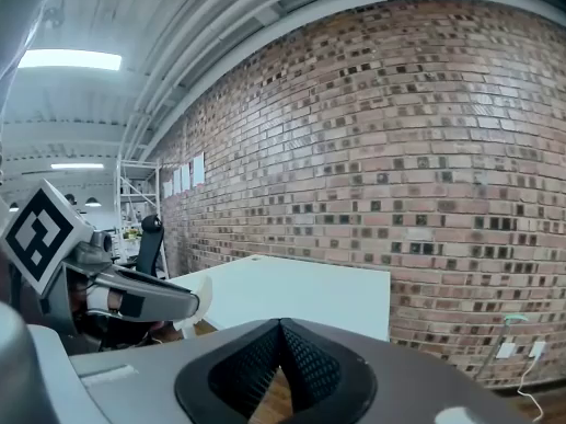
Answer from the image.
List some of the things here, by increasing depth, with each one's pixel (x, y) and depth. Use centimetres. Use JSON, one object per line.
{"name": "black office chair", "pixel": [151, 240], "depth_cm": 138.1}
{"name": "white paper sheet", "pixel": [198, 171], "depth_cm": 144.6}
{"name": "white paper sheet", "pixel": [185, 174], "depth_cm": 162.2}
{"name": "white paper sheet", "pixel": [168, 186], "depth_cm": 196.6}
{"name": "white metal shelf rack", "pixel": [137, 184], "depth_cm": 236.1}

